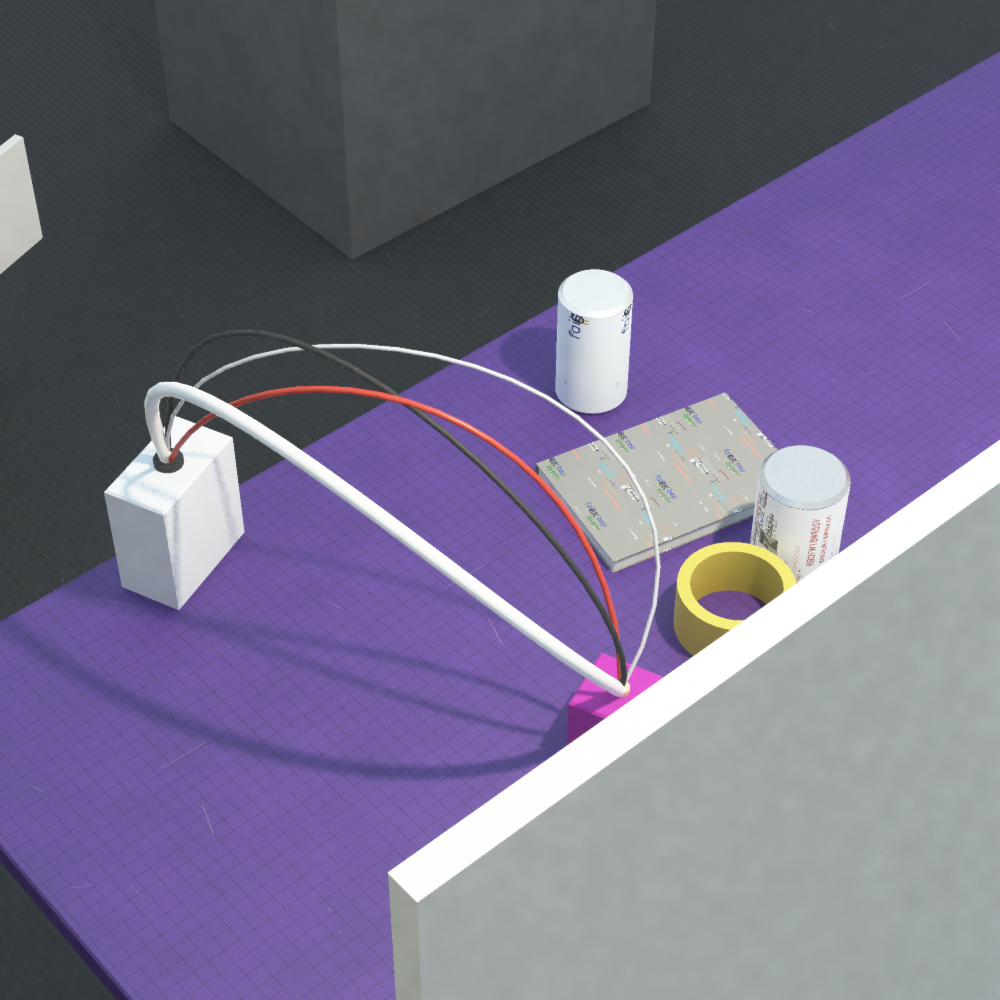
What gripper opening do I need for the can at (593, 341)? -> 0.2ft
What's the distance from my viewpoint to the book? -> 5.9ft
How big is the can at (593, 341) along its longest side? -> 0.4ft
